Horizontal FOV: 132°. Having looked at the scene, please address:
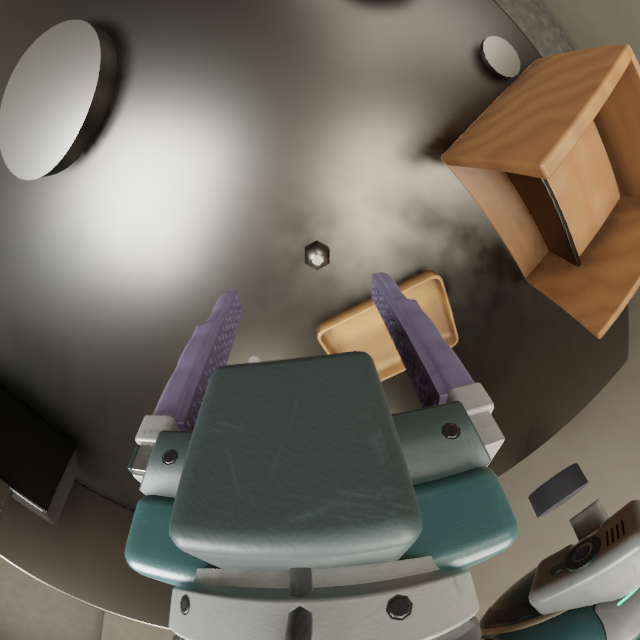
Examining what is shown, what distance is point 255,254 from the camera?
25.2 centimetres

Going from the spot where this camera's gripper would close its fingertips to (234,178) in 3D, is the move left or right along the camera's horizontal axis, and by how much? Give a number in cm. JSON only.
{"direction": "left", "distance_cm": 6.6}

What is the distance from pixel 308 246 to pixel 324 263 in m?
0.02

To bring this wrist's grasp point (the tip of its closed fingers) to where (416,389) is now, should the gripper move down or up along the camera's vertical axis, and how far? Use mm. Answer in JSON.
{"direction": "down", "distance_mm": 43}

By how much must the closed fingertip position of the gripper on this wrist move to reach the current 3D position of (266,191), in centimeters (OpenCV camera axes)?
(-3.8, -9.6, 5.5)

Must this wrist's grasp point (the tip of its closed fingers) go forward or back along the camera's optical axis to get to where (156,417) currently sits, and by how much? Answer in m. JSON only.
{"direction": "back", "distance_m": 0.092}

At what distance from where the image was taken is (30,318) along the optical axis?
260mm

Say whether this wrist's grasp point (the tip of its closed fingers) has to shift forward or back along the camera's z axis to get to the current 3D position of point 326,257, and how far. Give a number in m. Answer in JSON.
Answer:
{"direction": "forward", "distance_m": 0.074}

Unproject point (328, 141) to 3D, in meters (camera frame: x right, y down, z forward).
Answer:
(0.007, -0.151, 0.203)

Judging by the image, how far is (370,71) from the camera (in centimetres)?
16.8

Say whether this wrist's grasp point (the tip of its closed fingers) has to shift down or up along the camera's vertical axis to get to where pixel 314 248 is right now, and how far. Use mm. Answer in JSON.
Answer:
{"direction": "up", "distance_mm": 47}

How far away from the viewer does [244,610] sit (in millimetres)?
21

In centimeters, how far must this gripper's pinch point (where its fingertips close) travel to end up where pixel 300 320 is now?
12.6

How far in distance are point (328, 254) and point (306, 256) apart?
2.0cm

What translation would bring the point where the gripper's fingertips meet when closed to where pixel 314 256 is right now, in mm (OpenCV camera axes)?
(4, -39, 69)

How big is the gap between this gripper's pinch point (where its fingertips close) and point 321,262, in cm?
8.0

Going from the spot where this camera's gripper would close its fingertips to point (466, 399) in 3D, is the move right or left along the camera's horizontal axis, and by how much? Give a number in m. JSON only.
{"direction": "right", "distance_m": 0.053}

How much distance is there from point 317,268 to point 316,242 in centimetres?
2.4

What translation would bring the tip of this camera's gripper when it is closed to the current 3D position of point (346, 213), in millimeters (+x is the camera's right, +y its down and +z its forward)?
(33, -80, 70)

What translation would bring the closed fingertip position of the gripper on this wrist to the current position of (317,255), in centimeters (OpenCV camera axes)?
(0.7, -4.0, 6.9)
